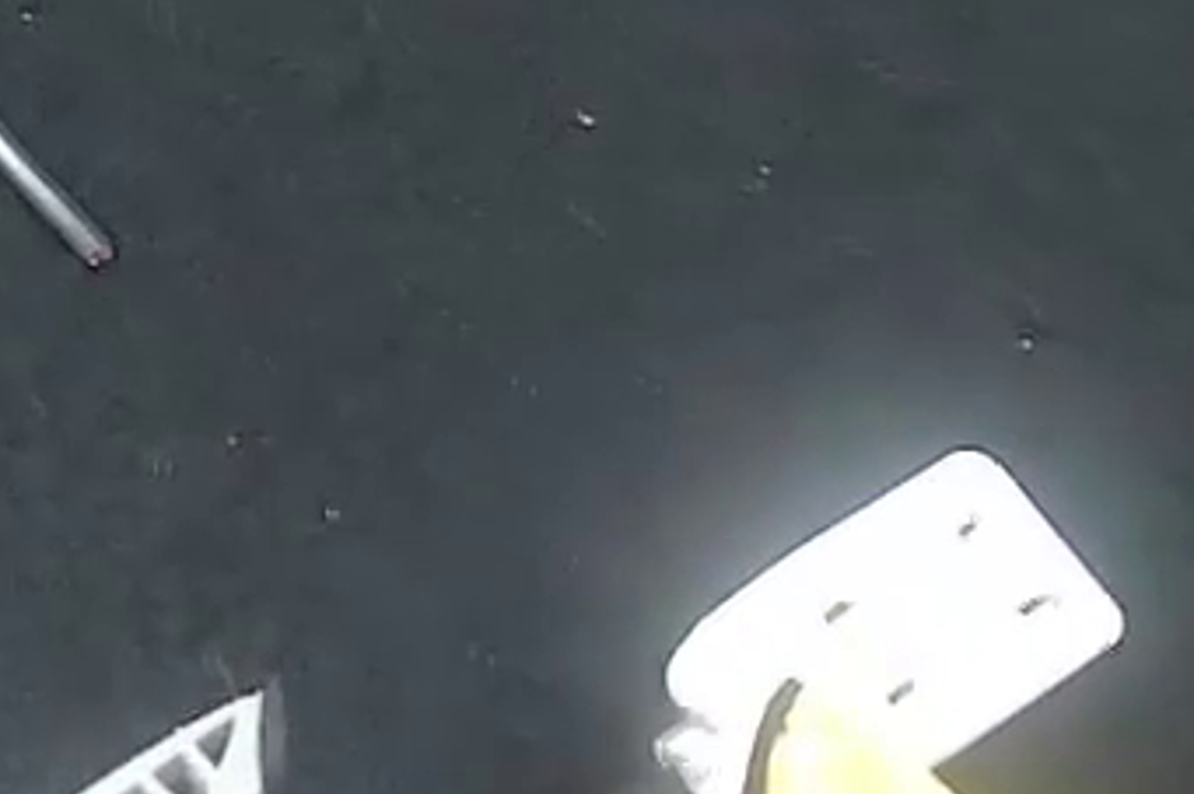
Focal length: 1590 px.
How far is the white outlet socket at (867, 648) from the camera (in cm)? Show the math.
True span ≈ 3.0 cm
Edge pixels: (799, 545), (942, 761)
Span in pixels = √((942 − 799)² + (761 − 545)²) = 259 px
Depth = focal length × true span / span in pixels = 1590 × 3.0 / 259 = 18.4 cm
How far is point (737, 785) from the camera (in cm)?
18.3
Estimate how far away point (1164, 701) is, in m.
0.21
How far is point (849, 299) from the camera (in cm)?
23.5
